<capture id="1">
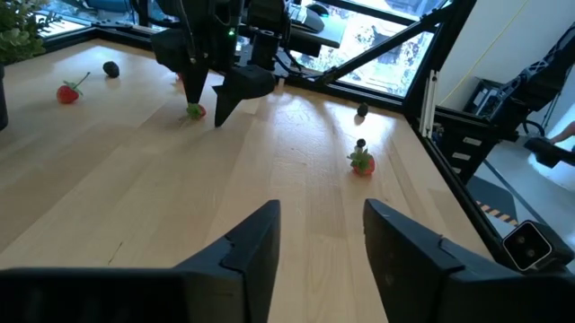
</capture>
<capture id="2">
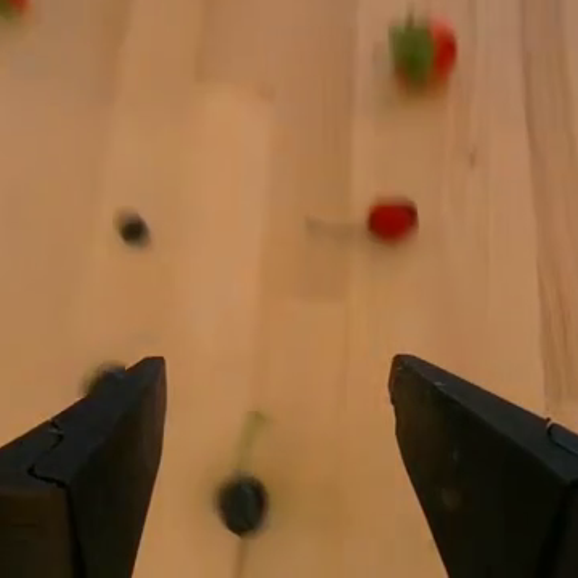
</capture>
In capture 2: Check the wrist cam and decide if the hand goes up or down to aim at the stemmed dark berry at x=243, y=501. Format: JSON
{"estimate": "down"}
